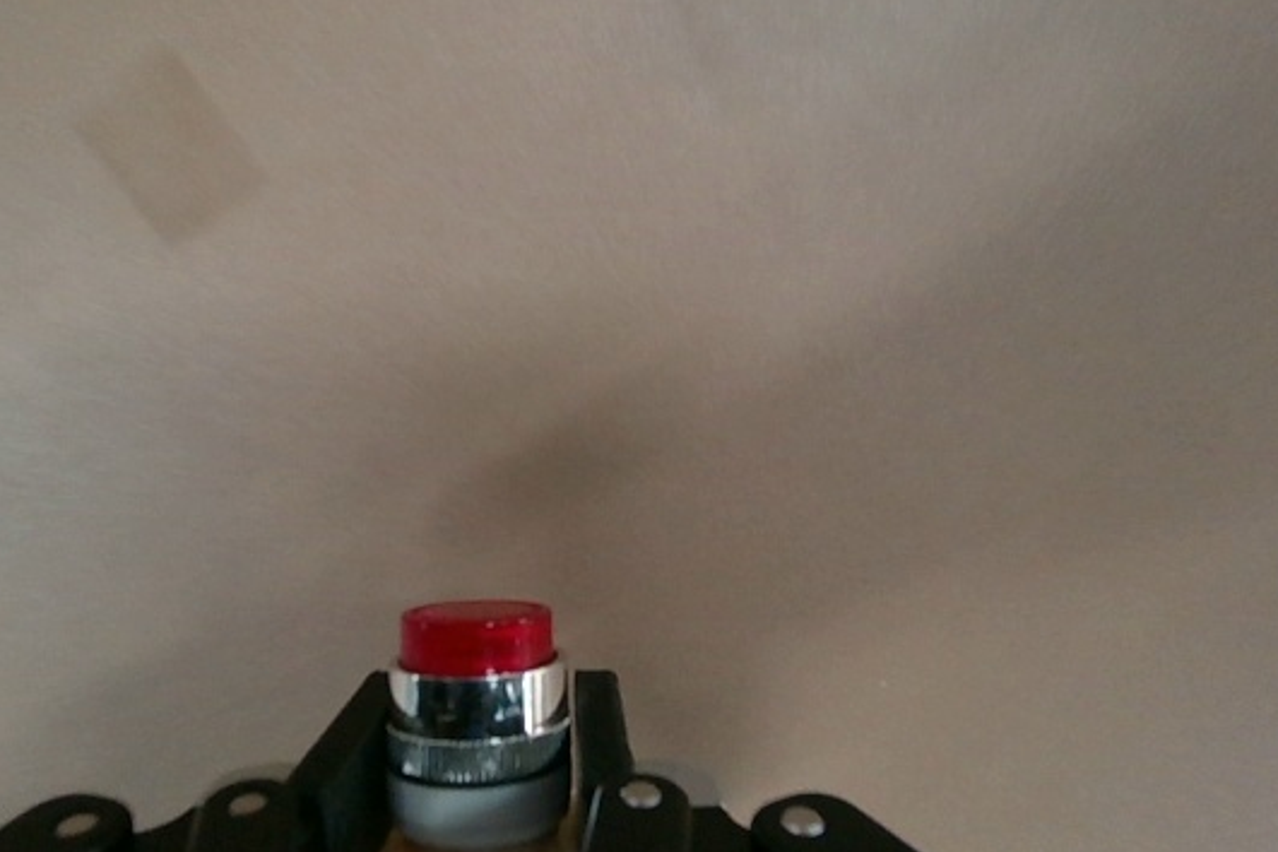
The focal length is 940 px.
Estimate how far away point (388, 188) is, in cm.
17.1
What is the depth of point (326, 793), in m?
0.120
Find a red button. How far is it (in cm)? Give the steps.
Position in the image: (451, 639)
Edges: (403, 644), (552, 631)
Span in the image = √((552 − 403)² + (644 − 631)²) = 150 px
Real span ≈ 2.2 cm
Distance from the camera = focal length × real span ÷ span in the image = 940 × 2.2 ÷ 150 = 13.8 cm
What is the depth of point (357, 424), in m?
0.179
